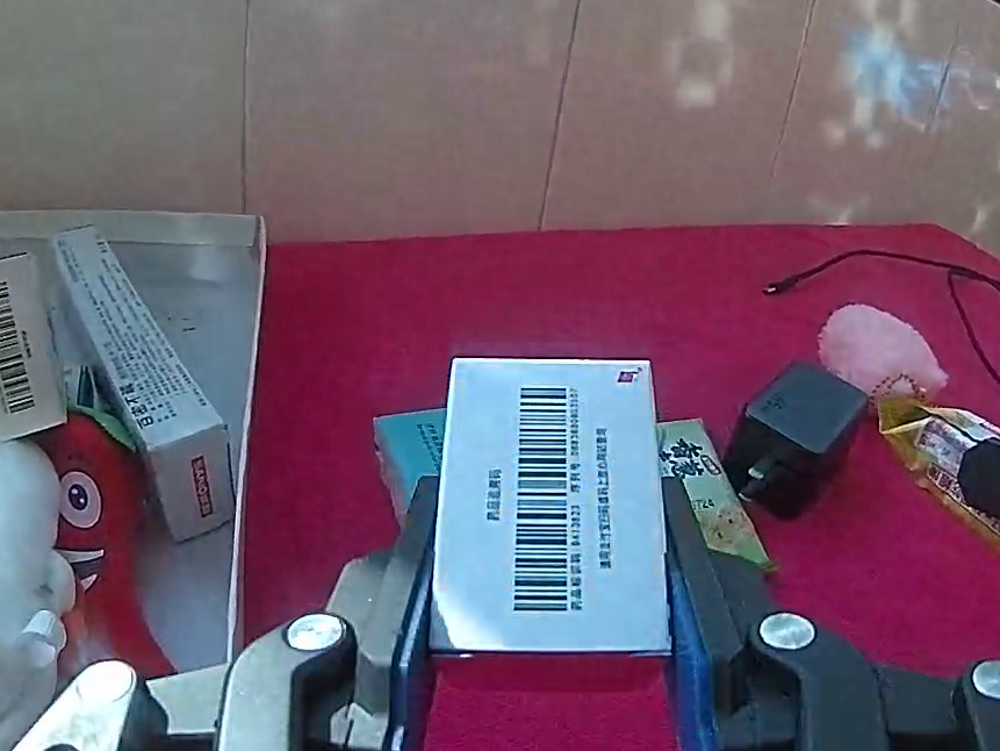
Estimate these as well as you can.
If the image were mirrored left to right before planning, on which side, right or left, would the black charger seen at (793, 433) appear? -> left
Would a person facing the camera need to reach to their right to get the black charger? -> no
